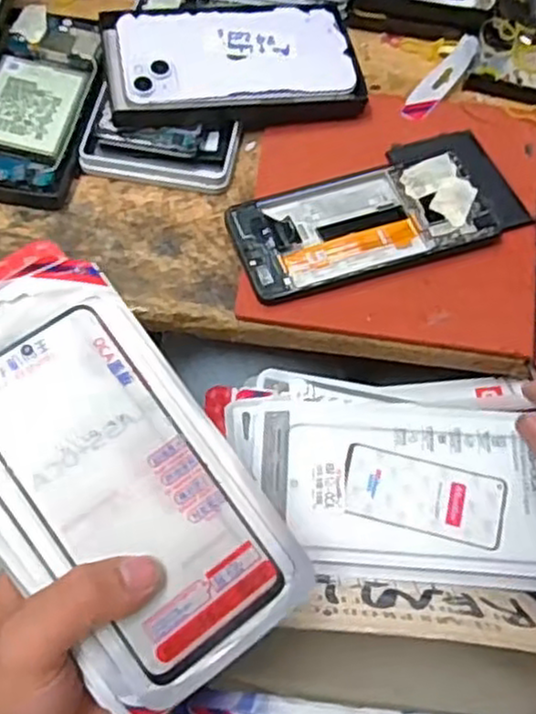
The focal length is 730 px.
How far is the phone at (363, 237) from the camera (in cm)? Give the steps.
Opposite edges: (239, 260), (479, 190)
Physical span parallel to the image plane ~ 15.8 cm
Span in the image = sqrt((479 - 239)**2 + (260 - 190)**2) = 250 px
Depth = focal length * physical span / span in the image = 730 * 15.8 / 250 = 46.1 cm
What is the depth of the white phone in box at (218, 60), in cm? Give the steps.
Opposite edges: (104, 72), (360, 67)
Physical span parallel to the image plane ~ 17.8 cm
Span in the image = sqrt((360 - 104)**2 + (72 - 67)**2) = 256 px
Depth = focal length * physical span / span in the image = 730 * 17.8 / 256 = 50.8 cm
